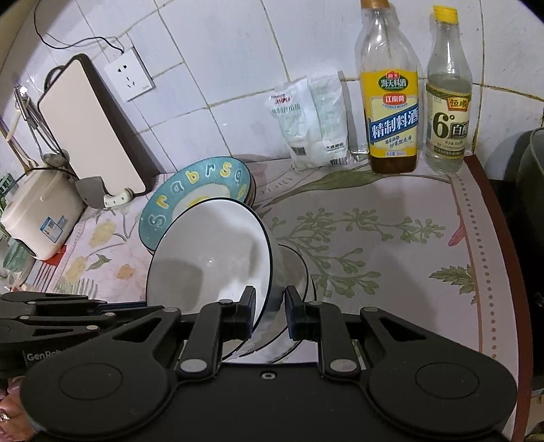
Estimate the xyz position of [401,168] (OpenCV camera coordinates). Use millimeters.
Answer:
(195, -95, 324)

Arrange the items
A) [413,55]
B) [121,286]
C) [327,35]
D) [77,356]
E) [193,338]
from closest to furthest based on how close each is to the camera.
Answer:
1. [77,356]
2. [193,338]
3. [413,55]
4. [327,35]
5. [121,286]

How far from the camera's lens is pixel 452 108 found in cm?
22.4

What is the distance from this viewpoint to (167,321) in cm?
7.8

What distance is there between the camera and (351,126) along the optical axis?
0.34 meters

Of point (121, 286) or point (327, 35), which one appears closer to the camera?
point (327, 35)

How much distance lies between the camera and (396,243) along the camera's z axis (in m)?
0.27

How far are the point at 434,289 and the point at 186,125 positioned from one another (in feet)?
1.51

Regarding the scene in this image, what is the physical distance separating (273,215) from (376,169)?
0.543 ft

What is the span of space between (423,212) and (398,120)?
12.1 cm

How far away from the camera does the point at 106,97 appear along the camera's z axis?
373 millimetres

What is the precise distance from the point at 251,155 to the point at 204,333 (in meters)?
0.42

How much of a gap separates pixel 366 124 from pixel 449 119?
0.416 ft

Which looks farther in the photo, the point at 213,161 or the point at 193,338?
the point at 213,161

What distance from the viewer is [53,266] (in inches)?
20.39

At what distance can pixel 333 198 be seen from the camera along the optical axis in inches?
13.38

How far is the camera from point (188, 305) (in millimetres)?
180

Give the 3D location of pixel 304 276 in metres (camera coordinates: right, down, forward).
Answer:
(0.041, 0.046, 0.275)

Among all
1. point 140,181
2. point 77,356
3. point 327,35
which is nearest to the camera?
point 77,356

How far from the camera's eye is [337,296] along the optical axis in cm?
25.7

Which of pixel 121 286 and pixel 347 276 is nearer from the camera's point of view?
pixel 347 276

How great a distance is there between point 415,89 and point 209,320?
320 mm

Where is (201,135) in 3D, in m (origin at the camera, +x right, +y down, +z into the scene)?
(-0.121, -0.183, 0.434)
